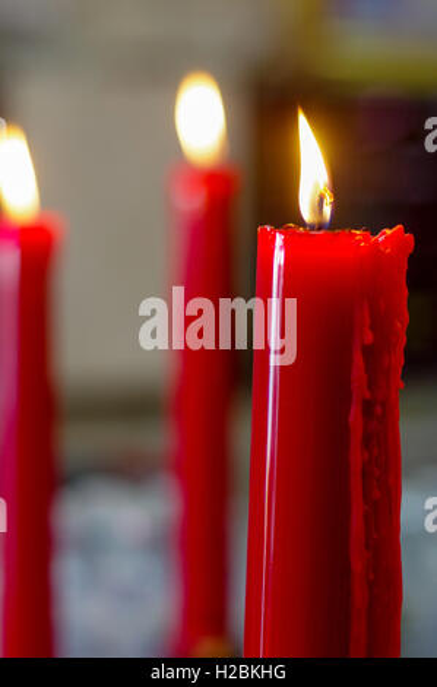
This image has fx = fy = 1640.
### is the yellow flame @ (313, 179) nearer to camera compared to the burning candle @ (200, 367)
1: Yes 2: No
1

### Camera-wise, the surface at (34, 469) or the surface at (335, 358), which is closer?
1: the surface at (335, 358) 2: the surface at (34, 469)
1

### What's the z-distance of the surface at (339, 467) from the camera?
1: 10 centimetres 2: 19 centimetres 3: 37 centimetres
3

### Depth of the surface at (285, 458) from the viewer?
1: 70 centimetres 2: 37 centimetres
2

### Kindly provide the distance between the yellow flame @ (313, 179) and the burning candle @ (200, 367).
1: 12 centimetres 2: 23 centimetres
2

